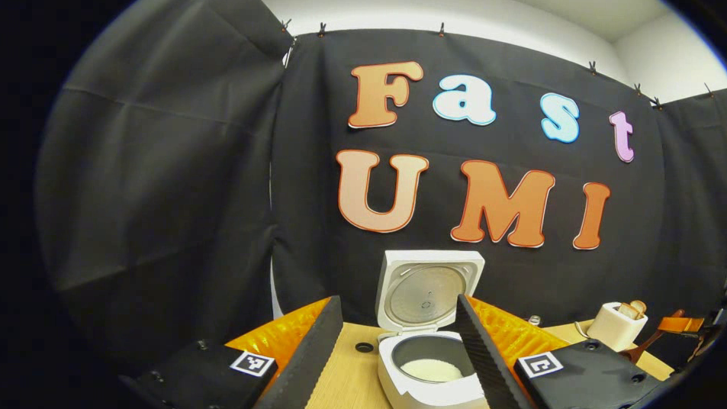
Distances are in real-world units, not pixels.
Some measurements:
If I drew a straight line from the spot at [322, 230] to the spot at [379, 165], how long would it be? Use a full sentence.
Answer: The Euclidean distance from the spot at [322, 230] to the spot at [379, 165] measures 36.5 centimeters.
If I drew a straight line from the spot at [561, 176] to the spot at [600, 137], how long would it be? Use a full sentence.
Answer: The Euclidean distance from the spot at [561, 176] to the spot at [600, 137] measures 32.9 centimeters.
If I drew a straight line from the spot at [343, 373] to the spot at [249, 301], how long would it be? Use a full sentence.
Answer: The Euclidean distance from the spot at [343, 373] to the spot at [249, 301] measures 51.1 centimeters.
